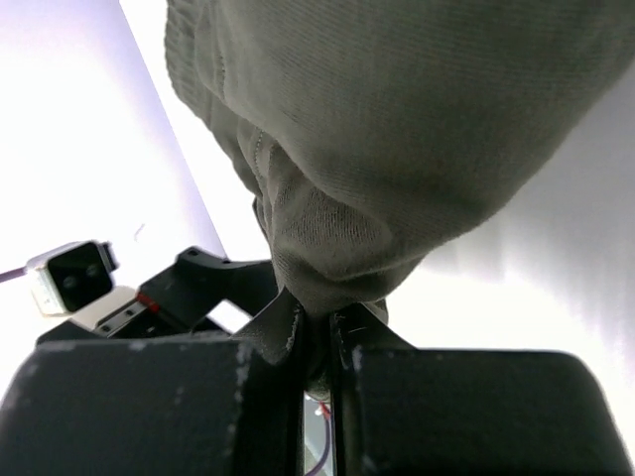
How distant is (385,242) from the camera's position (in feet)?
0.321

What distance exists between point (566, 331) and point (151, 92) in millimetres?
614

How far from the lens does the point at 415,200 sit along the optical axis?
9.4cm

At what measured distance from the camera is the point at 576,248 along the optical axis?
133 mm

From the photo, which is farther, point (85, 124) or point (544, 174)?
point (85, 124)

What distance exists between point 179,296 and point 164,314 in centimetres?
1.8

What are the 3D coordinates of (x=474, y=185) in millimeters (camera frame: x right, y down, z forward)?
(36, -10, 93)

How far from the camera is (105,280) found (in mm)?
264

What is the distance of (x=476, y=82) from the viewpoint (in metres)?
0.080

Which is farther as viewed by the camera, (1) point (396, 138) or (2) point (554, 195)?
(2) point (554, 195)

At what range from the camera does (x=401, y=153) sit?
0.091 meters

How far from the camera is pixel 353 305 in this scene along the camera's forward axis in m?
0.103

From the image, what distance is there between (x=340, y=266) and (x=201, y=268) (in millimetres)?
227

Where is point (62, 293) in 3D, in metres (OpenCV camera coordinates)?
(-0.176, 0.044, 0.240)

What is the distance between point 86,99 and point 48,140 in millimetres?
79

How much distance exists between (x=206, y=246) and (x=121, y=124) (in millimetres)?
243

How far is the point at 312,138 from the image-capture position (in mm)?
97

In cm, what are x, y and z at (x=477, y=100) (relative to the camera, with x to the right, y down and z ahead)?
(3.2, -2.7, 8.2)

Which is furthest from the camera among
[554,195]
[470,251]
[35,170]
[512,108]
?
[35,170]

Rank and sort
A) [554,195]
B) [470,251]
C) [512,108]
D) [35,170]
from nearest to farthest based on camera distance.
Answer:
1. [512,108]
2. [554,195]
3. [470,251]
4. [35,170]

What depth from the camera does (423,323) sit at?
236 millimetres

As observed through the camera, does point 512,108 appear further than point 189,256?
No
